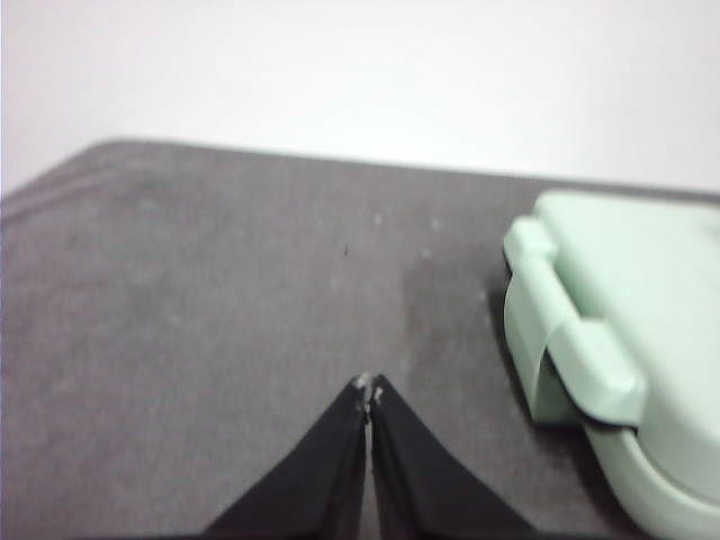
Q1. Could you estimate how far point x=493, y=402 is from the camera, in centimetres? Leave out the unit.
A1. 31.5

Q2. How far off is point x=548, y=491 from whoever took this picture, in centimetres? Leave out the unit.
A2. 26.2

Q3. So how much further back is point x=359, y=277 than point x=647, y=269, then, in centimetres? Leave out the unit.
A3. 14.0

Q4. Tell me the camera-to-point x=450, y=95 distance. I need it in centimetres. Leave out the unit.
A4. 67.0

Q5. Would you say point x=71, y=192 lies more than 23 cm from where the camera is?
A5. Yes.

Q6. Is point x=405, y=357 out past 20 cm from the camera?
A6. Yes.

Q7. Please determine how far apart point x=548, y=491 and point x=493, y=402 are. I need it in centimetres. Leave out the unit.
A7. 6.3

